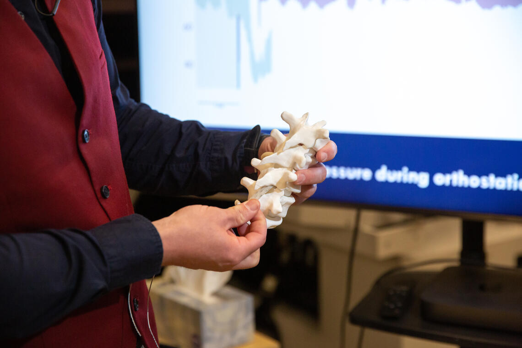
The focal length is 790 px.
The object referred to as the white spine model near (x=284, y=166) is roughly 0.5 feet long.
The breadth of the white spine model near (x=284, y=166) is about 0.2 feet.
